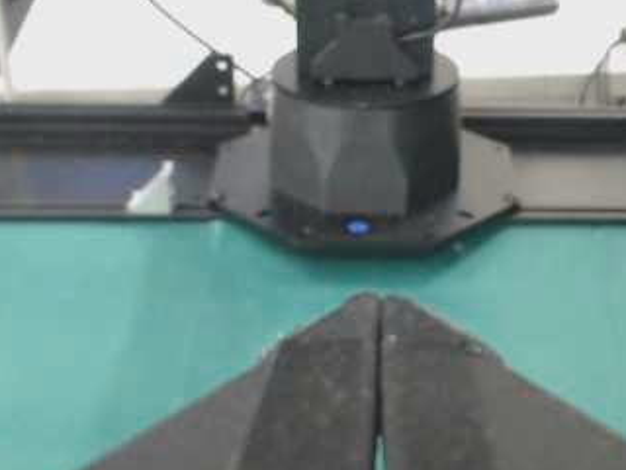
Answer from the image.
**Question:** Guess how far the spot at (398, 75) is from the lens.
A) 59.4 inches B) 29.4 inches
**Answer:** B

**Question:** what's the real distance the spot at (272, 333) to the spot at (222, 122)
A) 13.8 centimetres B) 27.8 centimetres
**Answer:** B

